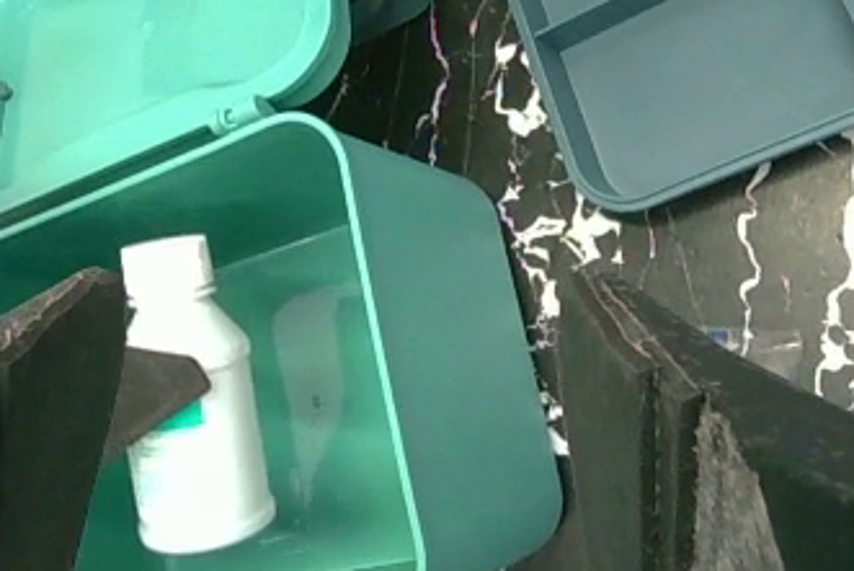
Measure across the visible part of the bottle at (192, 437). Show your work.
Actual size ≈ 10.0 cm
Edges: (161, 238), (211, 550)
Size in the image = √((211 - 161)² + (550 - 238)²) = 316 px
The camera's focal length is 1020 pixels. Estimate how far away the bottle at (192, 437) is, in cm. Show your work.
Distance = focal length × actual size / size in the image = 1020 × 10.0 / 316 = 32.3 cm
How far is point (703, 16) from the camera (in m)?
0.380
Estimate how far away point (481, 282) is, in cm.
37.0
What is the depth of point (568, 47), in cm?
40.4
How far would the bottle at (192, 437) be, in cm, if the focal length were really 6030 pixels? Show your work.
Distance = focal length × actual size / size in the image = 6030 × 10.0 / 316 = 190.8 cm
